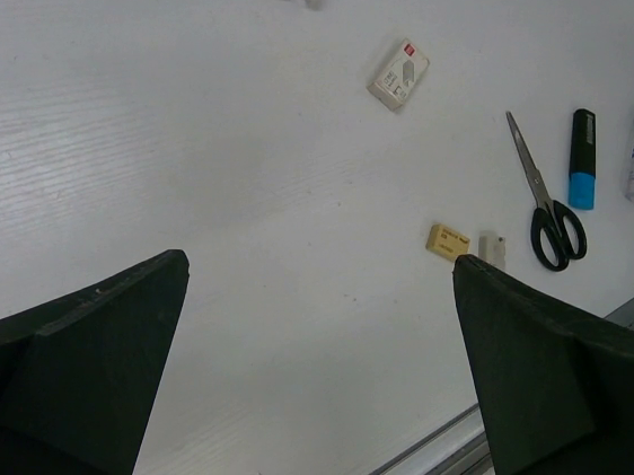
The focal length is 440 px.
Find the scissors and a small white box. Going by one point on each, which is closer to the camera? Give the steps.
Scissors: pixel (549, 220), depth ≈ 41.1 cm
Small white box: pixel (397, 79), depth ≈ 35.5 cm
Comparison: 35.5 < 41.1
Closer to the camera: small white box
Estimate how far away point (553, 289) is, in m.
0.412
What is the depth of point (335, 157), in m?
0.340
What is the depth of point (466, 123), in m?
0.397
